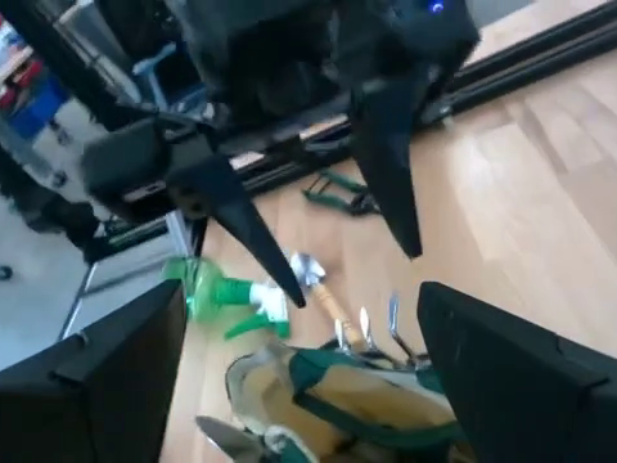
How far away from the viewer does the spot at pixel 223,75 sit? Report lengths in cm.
17.4
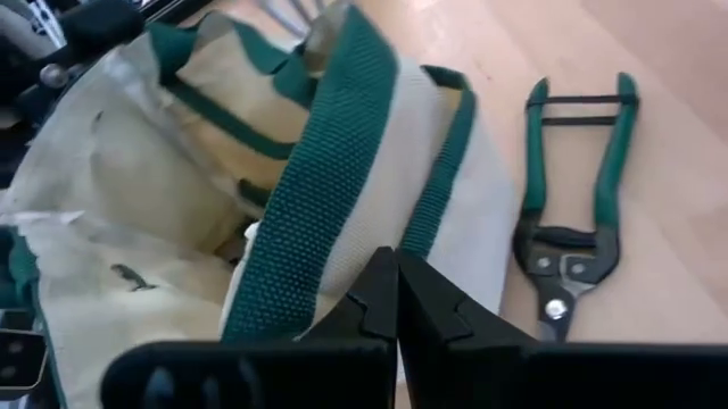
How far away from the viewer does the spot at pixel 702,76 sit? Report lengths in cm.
19.5
